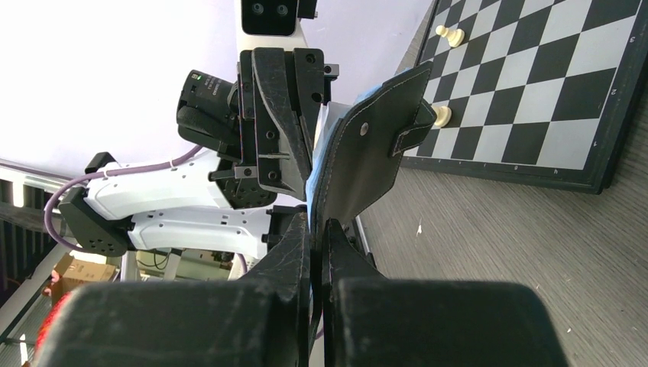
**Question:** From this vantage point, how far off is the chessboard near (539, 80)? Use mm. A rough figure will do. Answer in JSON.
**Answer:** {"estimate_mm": 272}

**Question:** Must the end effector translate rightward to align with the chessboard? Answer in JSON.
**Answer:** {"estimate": true}

